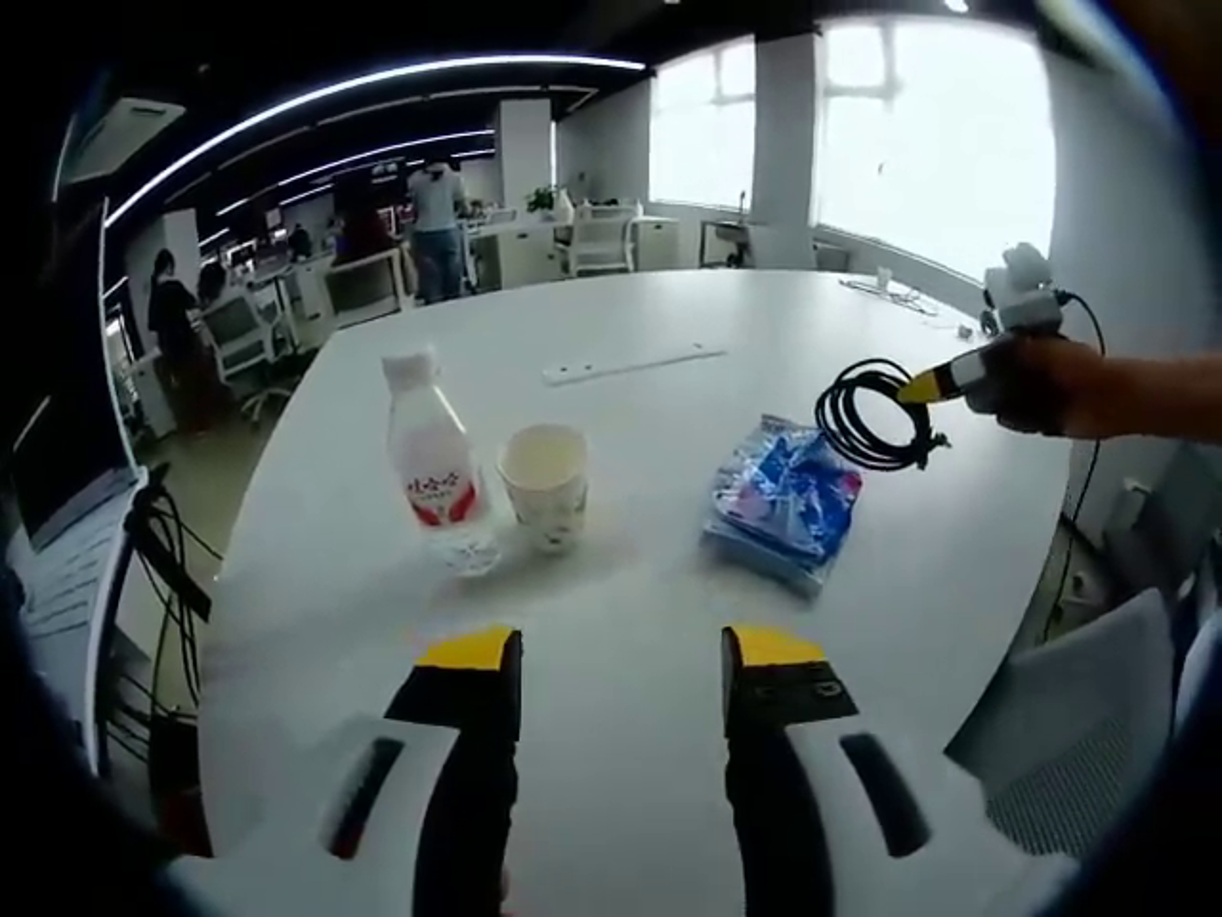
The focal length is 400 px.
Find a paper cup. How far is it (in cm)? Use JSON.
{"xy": [541, 467], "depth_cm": 30.5}
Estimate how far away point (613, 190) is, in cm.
478.5
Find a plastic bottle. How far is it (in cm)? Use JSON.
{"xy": [434, 463], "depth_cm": 21.6}
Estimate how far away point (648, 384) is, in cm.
52.9
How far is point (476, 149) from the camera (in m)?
4.59
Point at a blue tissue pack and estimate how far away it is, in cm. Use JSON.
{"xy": [787, 491], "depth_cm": 30.9}
